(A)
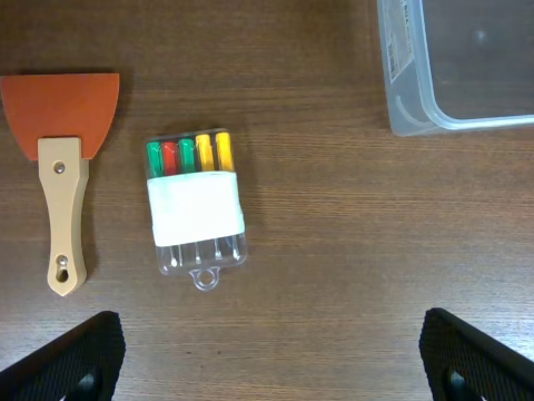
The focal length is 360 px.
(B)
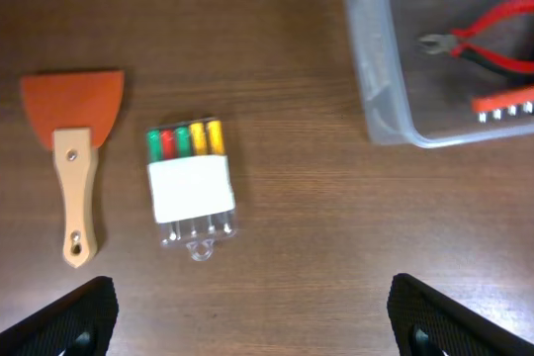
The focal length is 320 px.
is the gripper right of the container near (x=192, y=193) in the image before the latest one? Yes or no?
Yes.

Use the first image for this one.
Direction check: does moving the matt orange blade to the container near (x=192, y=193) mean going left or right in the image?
right

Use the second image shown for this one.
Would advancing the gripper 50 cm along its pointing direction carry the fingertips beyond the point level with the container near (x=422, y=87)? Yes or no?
Yes.

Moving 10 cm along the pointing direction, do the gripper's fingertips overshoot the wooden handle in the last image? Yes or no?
No.

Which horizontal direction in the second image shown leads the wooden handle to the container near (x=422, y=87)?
right

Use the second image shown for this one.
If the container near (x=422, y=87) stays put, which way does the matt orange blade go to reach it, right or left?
right

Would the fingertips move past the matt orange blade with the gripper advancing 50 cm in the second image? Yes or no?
Yes.

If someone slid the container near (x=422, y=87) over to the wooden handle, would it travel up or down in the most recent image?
down

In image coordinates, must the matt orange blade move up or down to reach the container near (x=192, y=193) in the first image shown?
down

